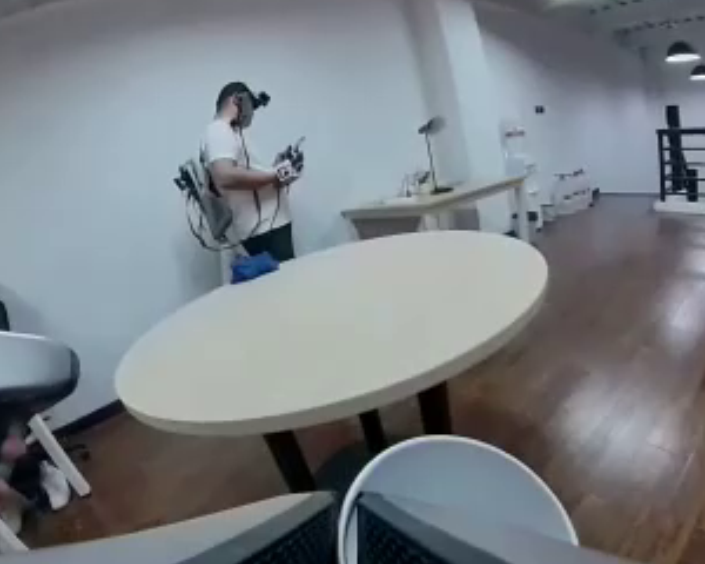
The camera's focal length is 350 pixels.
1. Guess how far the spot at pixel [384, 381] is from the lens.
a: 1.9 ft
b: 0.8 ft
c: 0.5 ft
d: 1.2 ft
d
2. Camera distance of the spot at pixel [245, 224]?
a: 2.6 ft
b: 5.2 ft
b
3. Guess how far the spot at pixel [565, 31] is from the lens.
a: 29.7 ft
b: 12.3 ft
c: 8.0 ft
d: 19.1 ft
b
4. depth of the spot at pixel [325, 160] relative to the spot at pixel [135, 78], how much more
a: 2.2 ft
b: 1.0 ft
a
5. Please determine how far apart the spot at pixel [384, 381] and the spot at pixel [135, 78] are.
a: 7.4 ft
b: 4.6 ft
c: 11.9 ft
a
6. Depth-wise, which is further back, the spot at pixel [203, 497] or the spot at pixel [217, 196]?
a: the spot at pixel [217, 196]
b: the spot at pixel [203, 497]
a
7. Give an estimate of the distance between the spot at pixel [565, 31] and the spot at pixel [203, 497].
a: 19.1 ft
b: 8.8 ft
a
